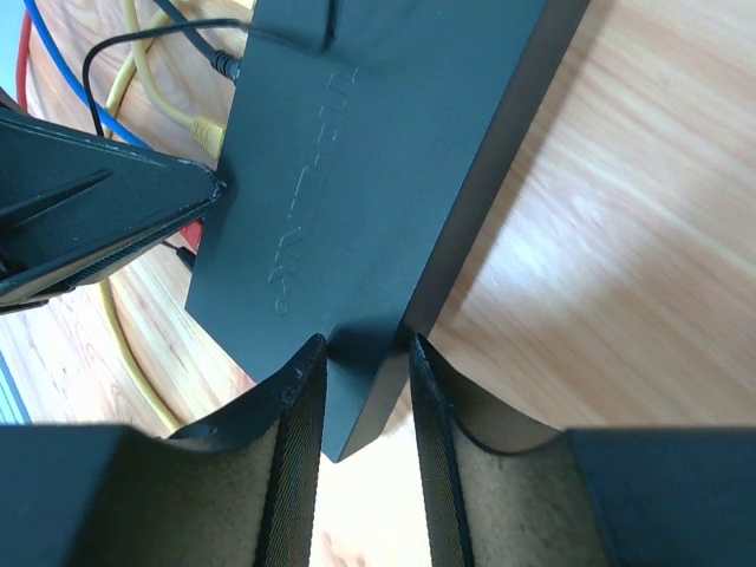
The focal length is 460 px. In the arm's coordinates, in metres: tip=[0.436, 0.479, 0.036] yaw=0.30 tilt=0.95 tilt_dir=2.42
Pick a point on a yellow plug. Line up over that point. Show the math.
Yellow plug: at (208, 132)
Where the gripper would land: (369, 344)
Offset right in the picture ≈ -0.101 m
Offset up in the picture ≈ 0.083 m
Picture right, in the arm's axes = (cos(yaw), sin(yaw)) = (cos(0.30), sin(0.30)) = (0.955, 0.296)
Picture up, in the arm's axes = (-sin(yaw), cos(yaw)) = (-0.296, 0.955)
Move = offset right × picture right + offset up × picture up = -0.101 × (0.955, 0.296) + 0.083 × (-0.296, 0.955) = (-0.121, 0.049) m
Goal = tip + move = (0.436, 0.479) + (-0.121, 0.049) = (0.315, 0.528) m
Length of the move = √((-0.121)² + 0.049²) = 0.131 m
Lined up before moving (within 0.02 m)? 0.131 ≥ 0.02, so no
